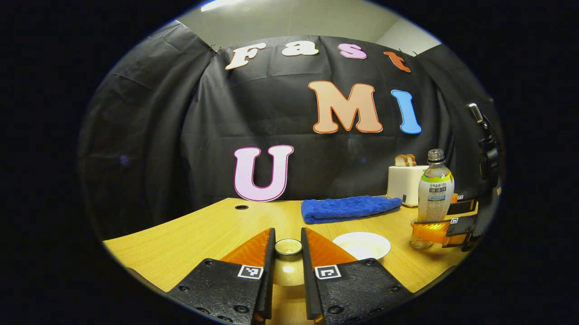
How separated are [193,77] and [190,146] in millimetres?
460

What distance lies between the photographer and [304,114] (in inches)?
25.88

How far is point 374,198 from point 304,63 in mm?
875

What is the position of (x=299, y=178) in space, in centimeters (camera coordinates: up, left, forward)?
(-7.5, -5.0, 65.7)

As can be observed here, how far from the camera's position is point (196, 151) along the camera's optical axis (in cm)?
56.4

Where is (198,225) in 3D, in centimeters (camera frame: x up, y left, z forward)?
(-18.7, 24.2, 30.0)

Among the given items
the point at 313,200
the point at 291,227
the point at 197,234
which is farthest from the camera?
the point at 313,200

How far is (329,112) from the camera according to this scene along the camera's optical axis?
2.078 ft

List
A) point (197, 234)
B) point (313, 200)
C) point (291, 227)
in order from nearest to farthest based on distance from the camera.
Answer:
point (197, 234) < point (291, 227) < point (313, 200)

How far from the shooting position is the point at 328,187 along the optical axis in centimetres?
65.0

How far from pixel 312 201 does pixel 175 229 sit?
450mm

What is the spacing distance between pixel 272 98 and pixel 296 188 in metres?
0.52

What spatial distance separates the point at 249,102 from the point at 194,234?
700 millimetres

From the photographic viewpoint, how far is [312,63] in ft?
2.14

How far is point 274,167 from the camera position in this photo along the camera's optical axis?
2.184ft

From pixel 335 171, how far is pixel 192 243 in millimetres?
622

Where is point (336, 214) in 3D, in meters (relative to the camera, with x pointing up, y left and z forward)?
(-0.157, -0.133, 0.366)

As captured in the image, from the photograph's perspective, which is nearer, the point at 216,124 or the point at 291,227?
the point at 291,227

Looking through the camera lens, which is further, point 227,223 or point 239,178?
point 239,178

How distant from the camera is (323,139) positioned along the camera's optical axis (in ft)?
2.13

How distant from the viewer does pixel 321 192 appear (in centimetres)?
65.2

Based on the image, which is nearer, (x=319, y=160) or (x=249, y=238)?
(x=249, y=238)

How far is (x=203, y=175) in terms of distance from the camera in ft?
1.94
